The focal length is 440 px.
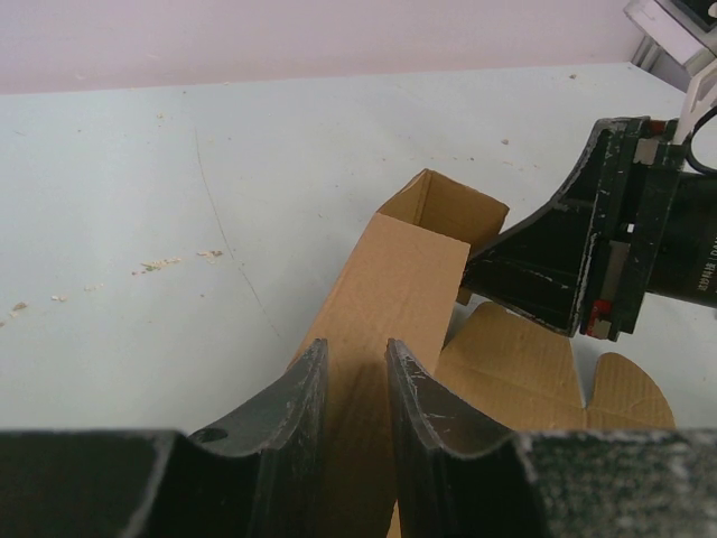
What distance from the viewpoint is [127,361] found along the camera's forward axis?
245 mm

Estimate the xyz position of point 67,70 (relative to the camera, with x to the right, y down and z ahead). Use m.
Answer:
(-0.300, -0.206, 0.441)

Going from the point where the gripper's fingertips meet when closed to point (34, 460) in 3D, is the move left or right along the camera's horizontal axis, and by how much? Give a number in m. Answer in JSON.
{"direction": "left", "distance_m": 0.023}

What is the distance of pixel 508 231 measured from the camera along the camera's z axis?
0.228 metres

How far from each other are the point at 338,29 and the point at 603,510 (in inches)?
22.62

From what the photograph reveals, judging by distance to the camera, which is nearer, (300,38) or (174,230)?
(174,230)

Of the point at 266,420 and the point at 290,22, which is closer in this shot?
the point at 266,420

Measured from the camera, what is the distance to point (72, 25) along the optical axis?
0.416 m

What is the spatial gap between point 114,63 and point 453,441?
0.533 meters

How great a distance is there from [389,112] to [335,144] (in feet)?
0.315

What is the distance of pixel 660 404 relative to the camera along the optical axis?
0.854 feet

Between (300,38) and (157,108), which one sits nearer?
(157,108)

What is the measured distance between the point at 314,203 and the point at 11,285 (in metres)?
0.211

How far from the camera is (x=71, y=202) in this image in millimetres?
329

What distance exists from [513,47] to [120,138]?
0.534m

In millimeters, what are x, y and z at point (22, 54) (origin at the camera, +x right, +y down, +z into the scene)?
(-327, -210, 419)

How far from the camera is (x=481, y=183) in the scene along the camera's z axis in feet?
1.347

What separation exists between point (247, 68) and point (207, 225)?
0.892 feet

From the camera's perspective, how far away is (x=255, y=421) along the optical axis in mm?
77

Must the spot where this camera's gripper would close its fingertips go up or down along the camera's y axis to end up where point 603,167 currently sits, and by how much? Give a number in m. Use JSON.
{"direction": "up", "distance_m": 0.062}

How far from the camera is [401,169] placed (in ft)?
1.347

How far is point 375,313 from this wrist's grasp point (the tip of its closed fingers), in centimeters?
2.3

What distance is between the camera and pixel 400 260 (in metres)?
0.192

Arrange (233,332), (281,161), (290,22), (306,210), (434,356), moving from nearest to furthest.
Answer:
1. (434,356)
2. (233,332)
3. (306,210)
4. (281,161)
5. (290,22)

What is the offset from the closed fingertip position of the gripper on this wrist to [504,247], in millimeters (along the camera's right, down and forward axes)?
(76, -31, 79)

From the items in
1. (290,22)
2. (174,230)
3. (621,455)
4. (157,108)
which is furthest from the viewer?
(290,22)

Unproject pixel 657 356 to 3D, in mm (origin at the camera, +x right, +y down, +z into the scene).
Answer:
(199, 57, 293)
